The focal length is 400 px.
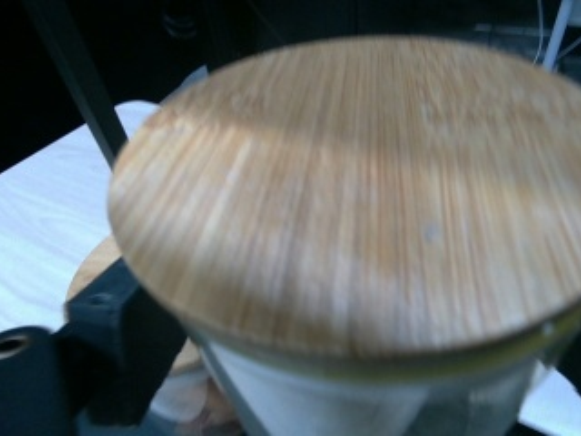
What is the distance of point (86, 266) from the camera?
0.414 ft

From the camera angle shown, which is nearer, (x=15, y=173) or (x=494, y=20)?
(x=15, y=173)

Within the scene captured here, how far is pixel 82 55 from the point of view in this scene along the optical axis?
0.509ft

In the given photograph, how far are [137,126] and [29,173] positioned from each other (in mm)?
108

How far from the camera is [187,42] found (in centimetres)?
150.2

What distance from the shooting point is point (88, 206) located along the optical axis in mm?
339

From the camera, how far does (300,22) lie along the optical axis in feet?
4.716

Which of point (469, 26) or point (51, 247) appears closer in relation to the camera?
point (51, 247)

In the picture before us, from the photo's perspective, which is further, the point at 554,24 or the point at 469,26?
the point at 469,26

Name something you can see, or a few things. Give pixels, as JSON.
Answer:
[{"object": "jar", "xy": [371, 209]}]

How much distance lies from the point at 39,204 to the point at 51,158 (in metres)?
0.072

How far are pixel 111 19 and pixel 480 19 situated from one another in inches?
61.49

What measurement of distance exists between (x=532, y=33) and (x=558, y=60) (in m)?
0.196

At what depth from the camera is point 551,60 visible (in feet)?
4.908

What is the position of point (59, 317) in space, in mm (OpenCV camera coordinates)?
(-145, 62, 258)

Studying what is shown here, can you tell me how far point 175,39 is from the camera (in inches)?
56.96

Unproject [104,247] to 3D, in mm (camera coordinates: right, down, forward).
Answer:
(-63, 10, 139)

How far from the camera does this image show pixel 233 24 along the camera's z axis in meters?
1.500
